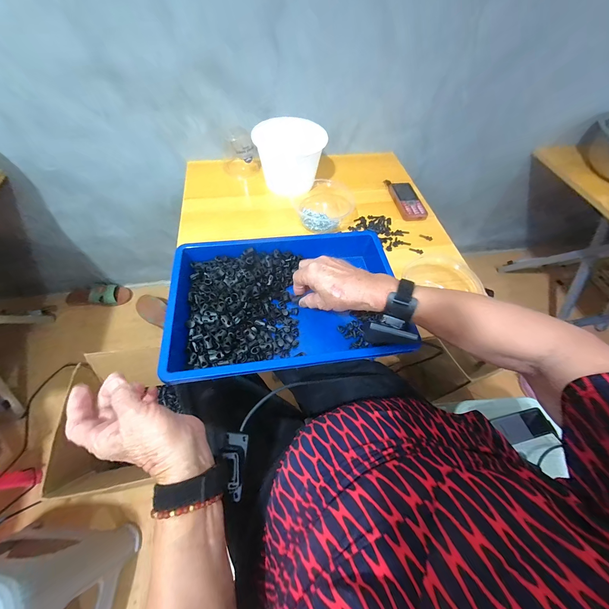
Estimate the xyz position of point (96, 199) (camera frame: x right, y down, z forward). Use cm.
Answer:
(-61.7, -31.0, 76.6)

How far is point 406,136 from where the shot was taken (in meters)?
0.77

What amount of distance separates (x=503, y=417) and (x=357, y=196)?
602mm

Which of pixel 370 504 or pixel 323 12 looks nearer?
pixel 370 504

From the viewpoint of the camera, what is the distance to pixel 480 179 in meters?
0.99

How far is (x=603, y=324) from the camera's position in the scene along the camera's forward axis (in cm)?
100.8

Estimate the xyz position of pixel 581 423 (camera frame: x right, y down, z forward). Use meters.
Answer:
(0.238, 0.102, 0.222)

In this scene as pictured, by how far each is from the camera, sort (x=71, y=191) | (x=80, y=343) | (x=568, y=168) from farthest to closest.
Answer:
(x=80, y=343) → (x=568, y=168) → (x=71, y=191)

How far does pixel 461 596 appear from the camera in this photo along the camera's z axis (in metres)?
0.17

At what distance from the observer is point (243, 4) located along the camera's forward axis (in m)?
0.49

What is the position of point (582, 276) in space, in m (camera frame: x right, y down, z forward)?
(1.044, -0.104, 0.971)

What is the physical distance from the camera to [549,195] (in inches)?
46.40

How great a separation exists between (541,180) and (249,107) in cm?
130.8

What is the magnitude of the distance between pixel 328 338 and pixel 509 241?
130.8 cm

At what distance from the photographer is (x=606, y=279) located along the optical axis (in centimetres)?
117.6

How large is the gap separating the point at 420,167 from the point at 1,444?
1557 millimetres

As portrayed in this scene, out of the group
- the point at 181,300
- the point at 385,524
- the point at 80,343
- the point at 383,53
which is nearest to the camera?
the point at 385,524

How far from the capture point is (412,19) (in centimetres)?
54.6

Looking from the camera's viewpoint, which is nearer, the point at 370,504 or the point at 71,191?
the point at 370,504

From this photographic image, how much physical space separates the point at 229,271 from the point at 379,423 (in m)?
0.33

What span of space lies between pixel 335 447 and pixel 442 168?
0.97m

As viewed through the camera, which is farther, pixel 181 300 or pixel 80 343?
pixel 80 343

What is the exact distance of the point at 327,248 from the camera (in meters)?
0.52
